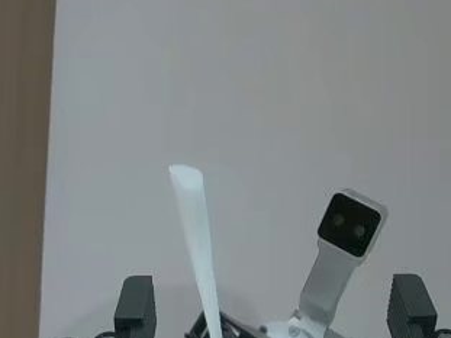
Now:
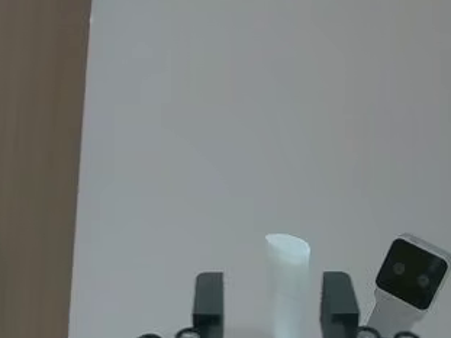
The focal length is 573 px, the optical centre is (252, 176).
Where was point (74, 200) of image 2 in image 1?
[44, 164]
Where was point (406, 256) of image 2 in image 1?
[345, 208]
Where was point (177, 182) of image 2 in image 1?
[144, 145]
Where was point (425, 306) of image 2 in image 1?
[361, 254]
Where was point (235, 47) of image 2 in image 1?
[200, 14]
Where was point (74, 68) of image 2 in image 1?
[42, 34]
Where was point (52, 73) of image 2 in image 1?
[20, 38]
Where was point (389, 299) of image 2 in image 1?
[329, 248]
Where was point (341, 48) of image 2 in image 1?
[302, 16]
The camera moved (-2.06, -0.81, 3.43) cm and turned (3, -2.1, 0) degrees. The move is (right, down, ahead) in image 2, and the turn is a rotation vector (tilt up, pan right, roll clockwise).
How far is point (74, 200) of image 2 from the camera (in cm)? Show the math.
In image 1: (44, 164)
Lens distortion: small
With the camera's turn undone = (44, 164) rotated by (-3, 2.1, 0) degrees = (67, 194)
Disparity in x = 67 - 74 = -7 px, too small to triangulate
Depth ≈ 83.9 cm
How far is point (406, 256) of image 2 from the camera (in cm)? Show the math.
In image 1: (345, 208)
Lens distortion: small
With the camera's turn undone = (345, 208) rotated by (-3, 2.1, 0) degrees = (367, 239)
Disparity in x = 367 - 406 = -39 px
Pixels from centre = 367 - 252 = 115 px
Depth = (focal length · move right - pixels from centre · move ahead) / disparity = (573 · (-2.06) - 115 · 3.43) / (-39) = (-1180.38 - 394.45) / (-39) = -1574.83 / (-39) = 40.4 cm
